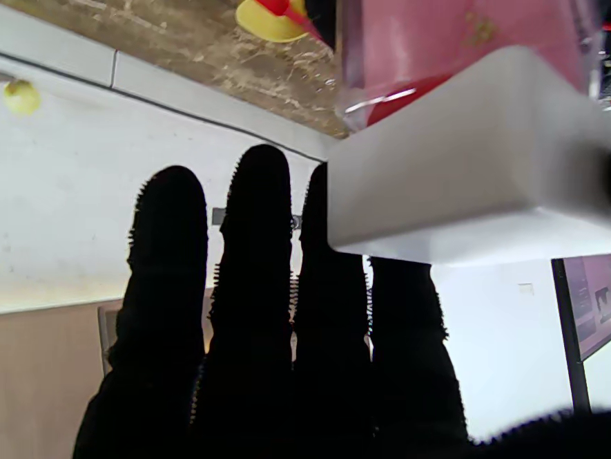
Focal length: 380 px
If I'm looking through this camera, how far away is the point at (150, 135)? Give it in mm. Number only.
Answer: 658
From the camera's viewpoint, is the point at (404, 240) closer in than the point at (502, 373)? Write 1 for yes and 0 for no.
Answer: 1
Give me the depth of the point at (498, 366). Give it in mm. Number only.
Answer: 1775
